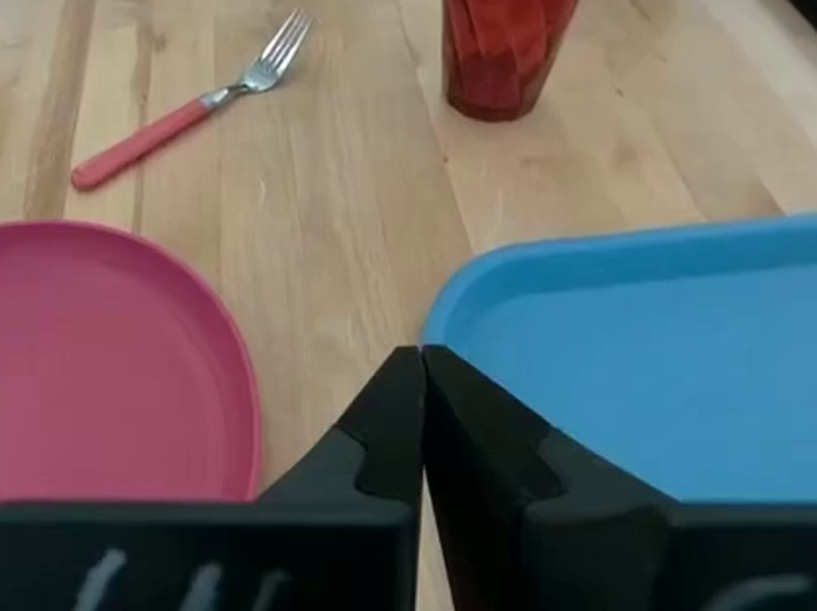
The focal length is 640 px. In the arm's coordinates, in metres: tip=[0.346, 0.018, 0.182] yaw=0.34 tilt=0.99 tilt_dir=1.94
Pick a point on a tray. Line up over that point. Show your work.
Tray: pixel (745, 357)
Going straight down, the gripper lands at: (401, 577)
Offset right in the image: about 0.174 m
Offset up in the image: about 0.097 m
Image right, in the arm's axes = (cos(yaw), sin(yaw)) = (cos(0.34), sin(0.34)) = (0.943, 0.333)
Image up, in the arm's axes = (-sin(yaw), cos(yaw)) = (-0.333, 0.943)
Move = offset right * image right + offset up * image up = 0.174 * (0.943, 0.333) + 0.097 * (-0.333, 0.943) = (0.132, 0.149) m
New position = tip + move = (0.346, 0.018) + (0.132, 0.149) = (0.478, 0.167) m
Length of the move = sqrt(0.132^2 + 0.149^2) = 0.199 m
Lined up before the move (within 0.02 m)? 0.199 >= 0.02, so no
